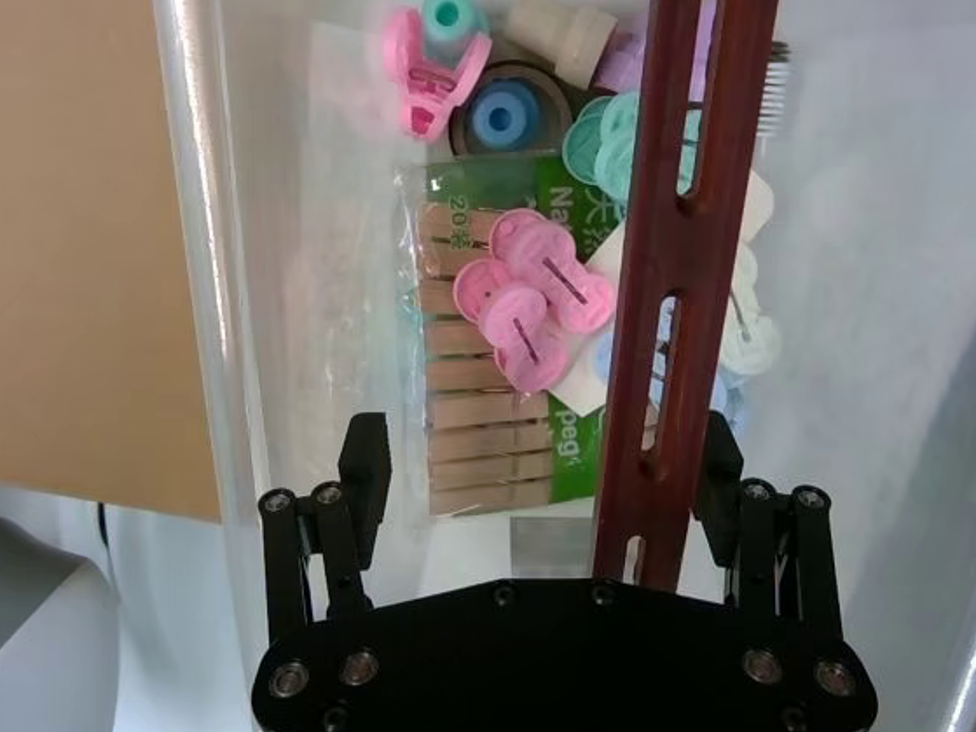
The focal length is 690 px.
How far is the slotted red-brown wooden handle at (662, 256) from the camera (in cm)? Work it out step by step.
True size: about 1.9 cm
Endpoints: (624, 250), (731, 267)
Apparent size = sqrt((731 - 624)^2 + (267 - 250)^2) = 108 px
Distance from the camera = focal length * true size / apparent size = 690 * 1.9 / 108 = 12.1 cm
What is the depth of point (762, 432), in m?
0.298
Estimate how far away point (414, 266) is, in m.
0.270
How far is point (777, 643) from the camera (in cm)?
11.3
